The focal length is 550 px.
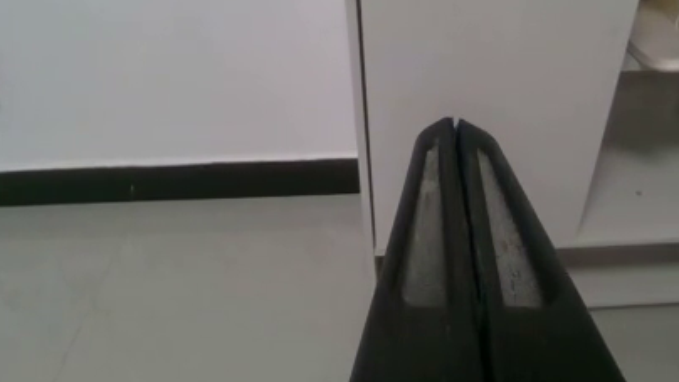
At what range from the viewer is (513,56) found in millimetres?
448

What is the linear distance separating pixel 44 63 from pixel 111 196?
0.728 ft

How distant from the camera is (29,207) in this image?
0.92m

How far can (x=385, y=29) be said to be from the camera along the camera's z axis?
0.43 meters

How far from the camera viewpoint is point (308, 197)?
87.8 cm

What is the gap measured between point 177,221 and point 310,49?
340mm

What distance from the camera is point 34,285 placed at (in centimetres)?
83.0

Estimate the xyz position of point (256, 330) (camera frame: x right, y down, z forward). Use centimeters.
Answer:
(-10.3, 17.8, 73.4)

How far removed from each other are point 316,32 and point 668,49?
0.42m

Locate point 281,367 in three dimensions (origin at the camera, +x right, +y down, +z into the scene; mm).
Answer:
(-68, 214, 696)

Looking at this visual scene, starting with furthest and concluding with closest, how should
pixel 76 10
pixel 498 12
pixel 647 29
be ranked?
pixel 76 10
pixel 647 29
pixel 498 12

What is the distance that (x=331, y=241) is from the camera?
81.6 centimetres

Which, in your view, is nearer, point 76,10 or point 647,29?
point 647,29

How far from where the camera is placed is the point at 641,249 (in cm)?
72.5

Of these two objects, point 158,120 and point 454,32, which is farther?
point 158,120

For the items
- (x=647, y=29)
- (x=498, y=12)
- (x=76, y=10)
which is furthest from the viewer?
(x=76, y=10)

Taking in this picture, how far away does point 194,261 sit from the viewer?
820 millimetres

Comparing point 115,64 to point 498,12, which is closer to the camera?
point 498,12

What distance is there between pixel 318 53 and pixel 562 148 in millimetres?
359

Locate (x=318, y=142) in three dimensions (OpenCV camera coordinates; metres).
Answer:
(-0.029, -0.073, 0.832)

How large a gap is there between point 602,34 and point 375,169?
0.773ft

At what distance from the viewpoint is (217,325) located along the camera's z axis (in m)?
0.74

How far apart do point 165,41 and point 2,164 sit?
0.34m
